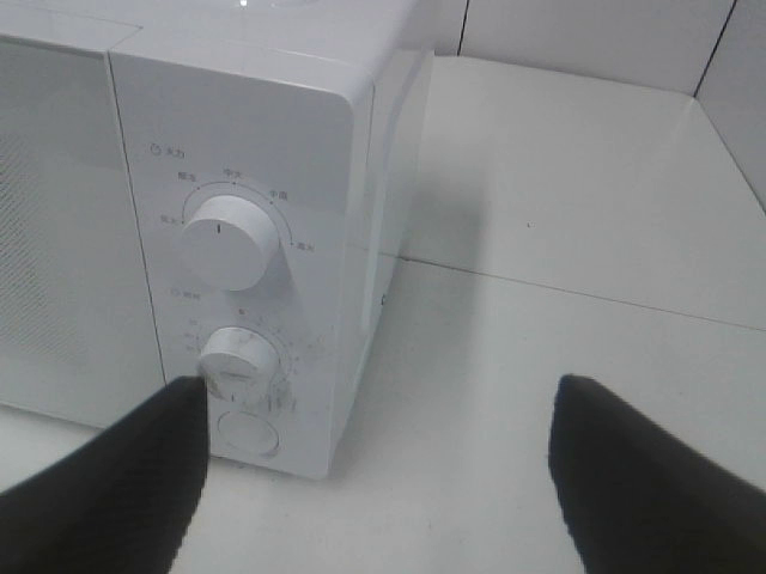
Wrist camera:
Operator: How far does the TCP still need to travel forward to reach the level of the round button located at x=230, y=238?
Robot: Roughly 5 inches
Operator: Side of the timer knob located at x=237, y=359 with respect to the end effector: left or right?
Robot: Left
Operator: How far should the end effector advance along its axis to be level with the timer knob located at x=237, y=359?
Robot: Roughly 6 inches
